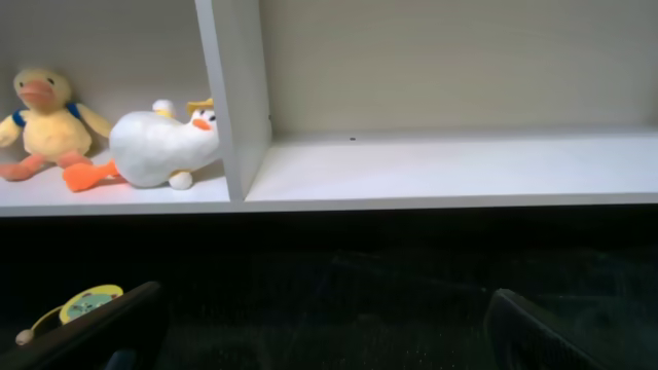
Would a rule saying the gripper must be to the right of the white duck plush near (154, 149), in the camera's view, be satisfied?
yes

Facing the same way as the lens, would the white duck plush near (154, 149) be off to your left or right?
left

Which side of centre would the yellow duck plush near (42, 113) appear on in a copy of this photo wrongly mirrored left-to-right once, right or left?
right

